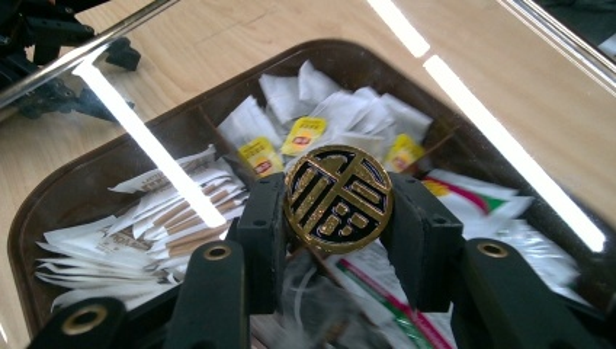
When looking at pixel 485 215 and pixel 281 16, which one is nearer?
pixel 485 215

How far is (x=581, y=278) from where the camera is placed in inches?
6.76

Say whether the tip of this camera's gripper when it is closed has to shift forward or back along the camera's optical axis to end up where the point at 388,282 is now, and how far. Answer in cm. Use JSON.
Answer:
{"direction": "forward", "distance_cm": 5.3}

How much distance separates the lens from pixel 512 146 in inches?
10.37

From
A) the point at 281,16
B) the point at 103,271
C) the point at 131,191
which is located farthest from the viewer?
the point at 281,16

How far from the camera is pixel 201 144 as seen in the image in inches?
8.93

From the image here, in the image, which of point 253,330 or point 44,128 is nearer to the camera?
point 253,330

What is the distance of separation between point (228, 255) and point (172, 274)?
118 mm

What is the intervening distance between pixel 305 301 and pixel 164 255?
8.4 centimetres

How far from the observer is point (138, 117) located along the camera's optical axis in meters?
0.293

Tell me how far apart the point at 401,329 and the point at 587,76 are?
319 millimetres

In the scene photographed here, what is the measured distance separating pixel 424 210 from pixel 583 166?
25.9cm

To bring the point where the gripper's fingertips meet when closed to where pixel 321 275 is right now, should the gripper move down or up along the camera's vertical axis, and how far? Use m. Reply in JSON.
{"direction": "down", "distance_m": 0.046}

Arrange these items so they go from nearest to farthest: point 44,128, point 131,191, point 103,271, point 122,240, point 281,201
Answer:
1. point 281,201
2. point 103,271
3. point 122,240
4. point 131,191
5. point 44,128

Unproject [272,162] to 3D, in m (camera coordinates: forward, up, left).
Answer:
(0.219, 0.008, 0.024)

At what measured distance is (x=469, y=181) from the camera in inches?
8.11

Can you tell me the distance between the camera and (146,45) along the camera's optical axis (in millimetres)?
348

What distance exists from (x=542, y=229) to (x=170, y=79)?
0.333 metres

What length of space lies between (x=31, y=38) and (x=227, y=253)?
0.992 feet

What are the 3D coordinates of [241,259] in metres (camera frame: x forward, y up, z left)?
(0.066, -0.018, 0.014)

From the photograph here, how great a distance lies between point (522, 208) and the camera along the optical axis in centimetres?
17.4

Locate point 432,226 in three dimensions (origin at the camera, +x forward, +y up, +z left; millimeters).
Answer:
(71, -12, -28)

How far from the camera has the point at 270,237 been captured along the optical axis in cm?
7.3

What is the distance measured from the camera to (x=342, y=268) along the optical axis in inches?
7.50

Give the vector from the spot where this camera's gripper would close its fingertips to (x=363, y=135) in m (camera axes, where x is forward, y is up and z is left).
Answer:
(0.096, 0.032, -0.028)

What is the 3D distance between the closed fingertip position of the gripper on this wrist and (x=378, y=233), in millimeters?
27

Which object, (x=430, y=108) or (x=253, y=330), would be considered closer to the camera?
(x=253, y=330)
